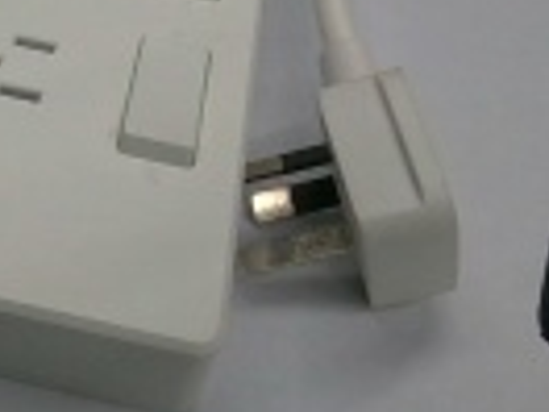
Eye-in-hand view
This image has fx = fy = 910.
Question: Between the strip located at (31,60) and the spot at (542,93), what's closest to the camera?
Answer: The strip located at (31,60).

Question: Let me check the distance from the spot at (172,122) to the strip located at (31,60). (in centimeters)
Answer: 3.0 cm.

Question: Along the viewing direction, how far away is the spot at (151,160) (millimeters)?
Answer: 157 mm.

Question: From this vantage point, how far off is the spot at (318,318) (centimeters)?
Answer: 17.8 cm.

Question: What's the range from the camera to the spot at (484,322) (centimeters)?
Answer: 18.8 cm.

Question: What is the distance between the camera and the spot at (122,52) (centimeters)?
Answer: 17.0 cm.

